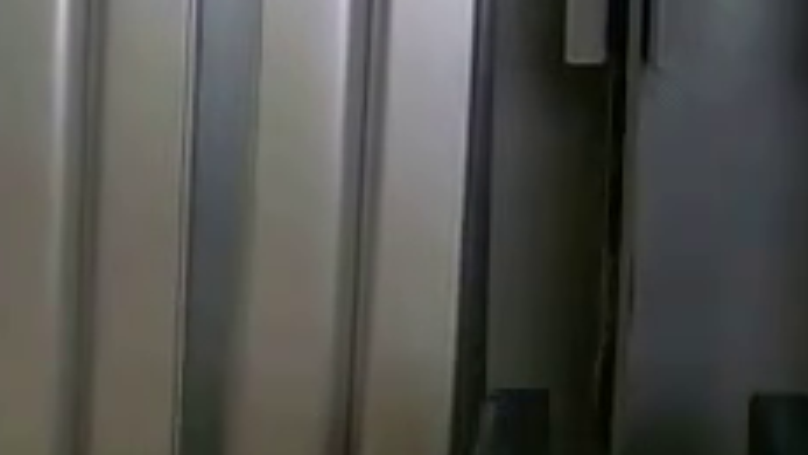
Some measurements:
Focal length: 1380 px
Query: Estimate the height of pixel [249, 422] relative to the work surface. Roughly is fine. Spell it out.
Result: zero millimetres
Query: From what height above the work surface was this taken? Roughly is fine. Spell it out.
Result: one hundred ninety-six millimetres
